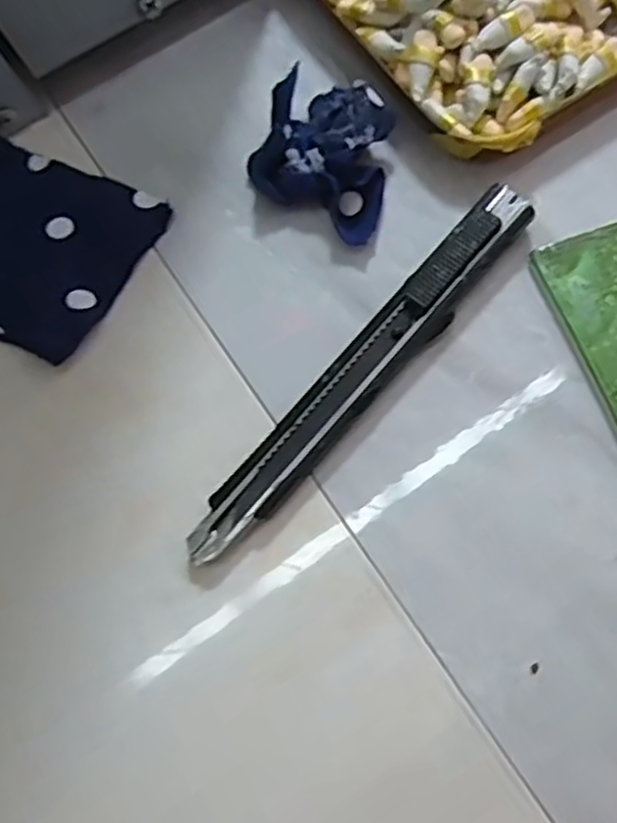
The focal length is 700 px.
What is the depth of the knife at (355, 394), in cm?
19.6
